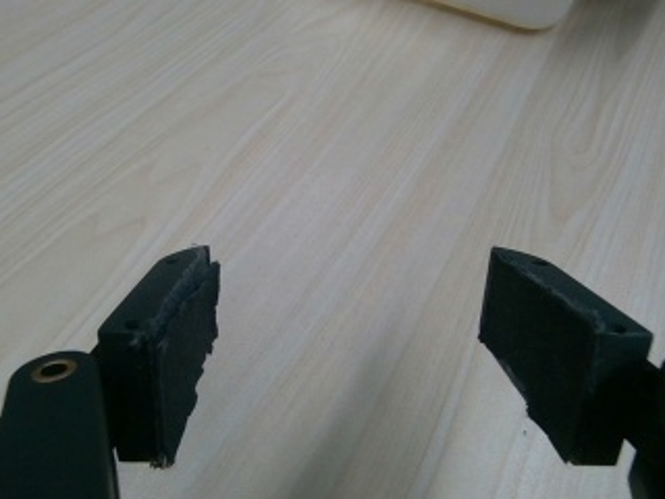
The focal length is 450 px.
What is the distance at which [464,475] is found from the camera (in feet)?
0.497

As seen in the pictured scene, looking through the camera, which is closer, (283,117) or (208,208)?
(208,208)

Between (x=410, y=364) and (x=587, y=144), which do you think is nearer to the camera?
(x=410, y=364)

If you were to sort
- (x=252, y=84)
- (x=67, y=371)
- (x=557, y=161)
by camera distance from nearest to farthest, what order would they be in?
1. (x=67, y=371)
2. (x=557, y=161)
3. (x=252, y=84)

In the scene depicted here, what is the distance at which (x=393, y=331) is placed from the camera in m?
0.180

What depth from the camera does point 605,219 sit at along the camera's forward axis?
8.52 inches

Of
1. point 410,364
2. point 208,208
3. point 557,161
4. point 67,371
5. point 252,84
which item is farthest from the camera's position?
point 252,84

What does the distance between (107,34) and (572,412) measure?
33.7 centimetres

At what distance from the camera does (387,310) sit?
185 millimetres

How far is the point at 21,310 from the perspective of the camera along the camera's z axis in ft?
0.586

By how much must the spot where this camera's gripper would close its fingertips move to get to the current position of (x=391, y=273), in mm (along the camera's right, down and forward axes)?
(21, 3, 82)

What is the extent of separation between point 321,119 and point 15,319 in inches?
6.89

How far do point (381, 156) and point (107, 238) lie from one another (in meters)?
0.139

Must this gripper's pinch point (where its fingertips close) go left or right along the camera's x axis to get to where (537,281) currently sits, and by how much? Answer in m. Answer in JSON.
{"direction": "right", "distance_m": 0.034}

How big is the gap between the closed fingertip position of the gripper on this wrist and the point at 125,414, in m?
0.061

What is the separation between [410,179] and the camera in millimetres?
227

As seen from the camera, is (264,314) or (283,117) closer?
(264,314)

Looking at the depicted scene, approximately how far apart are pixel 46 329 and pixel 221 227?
0.082 metres

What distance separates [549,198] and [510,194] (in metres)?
0.019

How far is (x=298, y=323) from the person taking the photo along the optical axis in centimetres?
18.0

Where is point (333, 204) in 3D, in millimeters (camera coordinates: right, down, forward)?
(0, -21, 216)

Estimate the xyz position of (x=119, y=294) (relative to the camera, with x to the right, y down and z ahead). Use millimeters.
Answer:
(-89, 19, 184)

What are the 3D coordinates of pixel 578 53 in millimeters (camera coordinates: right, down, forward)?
(156, -125, 293)

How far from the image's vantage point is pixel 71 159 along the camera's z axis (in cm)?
22.7

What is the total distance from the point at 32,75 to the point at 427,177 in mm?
245

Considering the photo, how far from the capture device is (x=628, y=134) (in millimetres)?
251

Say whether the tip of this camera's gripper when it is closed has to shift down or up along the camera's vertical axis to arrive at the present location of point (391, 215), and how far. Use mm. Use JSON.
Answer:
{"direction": "up", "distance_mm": 24}
